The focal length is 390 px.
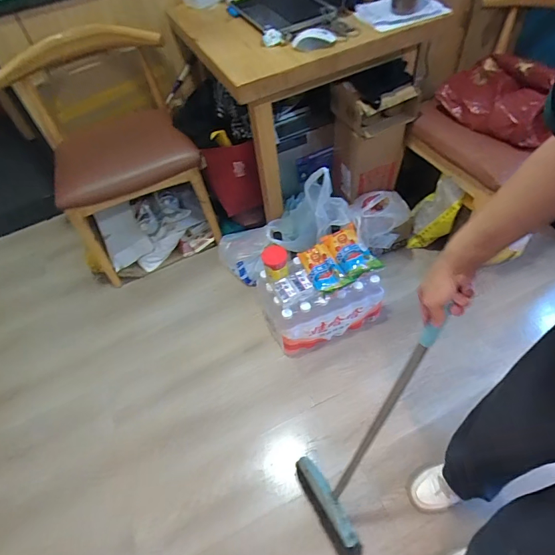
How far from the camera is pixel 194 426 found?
4.092ft

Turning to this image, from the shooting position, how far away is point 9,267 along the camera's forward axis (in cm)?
181.4

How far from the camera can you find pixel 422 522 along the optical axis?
3.360 feet

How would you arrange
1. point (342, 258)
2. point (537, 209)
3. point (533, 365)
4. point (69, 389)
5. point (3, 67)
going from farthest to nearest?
point (3, 67), point (69, 389), point (342, 258), point (533, 365), point (537, 209)

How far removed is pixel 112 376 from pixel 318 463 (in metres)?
0.78

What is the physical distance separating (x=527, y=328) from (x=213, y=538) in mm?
1267

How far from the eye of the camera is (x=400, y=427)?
1167mm

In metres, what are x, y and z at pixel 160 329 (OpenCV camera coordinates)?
(-0.448, 0.202, 1.487)

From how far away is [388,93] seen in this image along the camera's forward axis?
120.5 centimetres

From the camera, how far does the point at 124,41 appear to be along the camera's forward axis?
5.229 ft

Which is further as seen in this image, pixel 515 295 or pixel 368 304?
pixel 515 295

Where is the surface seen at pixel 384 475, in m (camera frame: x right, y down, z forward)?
(0.303, 0.560, 1.098)

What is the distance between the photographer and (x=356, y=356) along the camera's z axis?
1328mm

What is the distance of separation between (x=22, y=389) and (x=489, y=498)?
5.043 ft

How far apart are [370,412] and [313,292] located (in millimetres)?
412

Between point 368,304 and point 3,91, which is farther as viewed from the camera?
point 3,91

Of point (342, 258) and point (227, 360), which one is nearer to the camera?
point (342, 258)

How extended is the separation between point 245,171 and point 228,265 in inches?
14.96

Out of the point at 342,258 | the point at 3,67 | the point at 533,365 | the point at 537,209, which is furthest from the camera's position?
the point at 3,67

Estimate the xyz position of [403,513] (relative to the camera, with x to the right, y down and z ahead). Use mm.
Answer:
(338, 633, 1037)

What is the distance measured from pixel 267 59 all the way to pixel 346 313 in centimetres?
79.5

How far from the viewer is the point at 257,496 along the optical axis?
3.619 ft

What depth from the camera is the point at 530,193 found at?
42.7 cm
